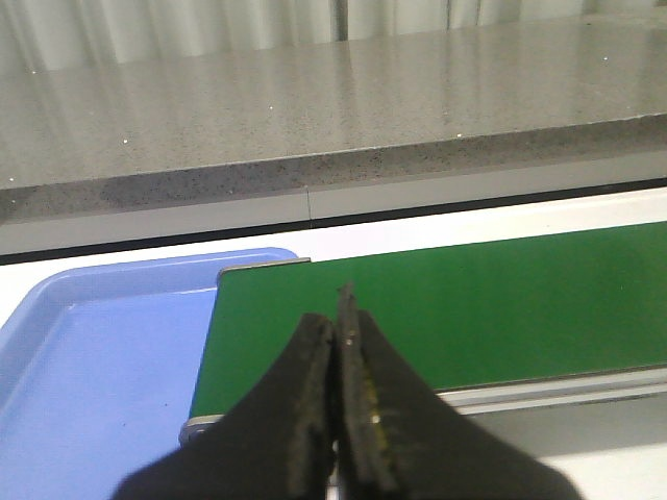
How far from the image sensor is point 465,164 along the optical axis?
1.928 feet

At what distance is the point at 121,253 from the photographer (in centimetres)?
61.1

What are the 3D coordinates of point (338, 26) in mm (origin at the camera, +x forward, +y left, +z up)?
(1075, -8, 419)

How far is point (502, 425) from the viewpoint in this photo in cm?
36.1

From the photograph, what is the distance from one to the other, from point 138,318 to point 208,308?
0.225 ft

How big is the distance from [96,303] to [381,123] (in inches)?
15.26

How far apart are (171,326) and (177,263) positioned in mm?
69

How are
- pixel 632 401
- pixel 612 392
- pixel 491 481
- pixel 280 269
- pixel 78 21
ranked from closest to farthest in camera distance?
1. pixel 491 481
2. pixel 612 392
3. pixel 632 401
4. pixel 280 269
5. pixel 78 21

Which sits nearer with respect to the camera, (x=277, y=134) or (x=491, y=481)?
(x=491, y=481)

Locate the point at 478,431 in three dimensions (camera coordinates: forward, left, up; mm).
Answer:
(70, -20, -28)

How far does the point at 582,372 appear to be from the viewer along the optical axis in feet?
1.002

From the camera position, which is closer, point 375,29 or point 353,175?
point 353,175

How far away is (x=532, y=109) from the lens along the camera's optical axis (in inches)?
25.42

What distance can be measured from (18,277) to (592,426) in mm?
584

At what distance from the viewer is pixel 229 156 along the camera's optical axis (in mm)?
590

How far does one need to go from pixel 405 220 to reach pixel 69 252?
1.329 ft

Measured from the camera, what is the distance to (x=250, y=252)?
52.6 cm

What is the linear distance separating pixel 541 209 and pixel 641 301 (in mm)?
269

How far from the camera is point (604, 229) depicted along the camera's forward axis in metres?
0.431

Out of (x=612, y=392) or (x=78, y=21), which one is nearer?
(x=612, y=392)

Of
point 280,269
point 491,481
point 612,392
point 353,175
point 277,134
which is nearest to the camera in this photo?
point 491,481

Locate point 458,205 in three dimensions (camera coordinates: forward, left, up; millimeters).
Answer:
(619, -150, 26)

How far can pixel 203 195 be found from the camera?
589 millimetres
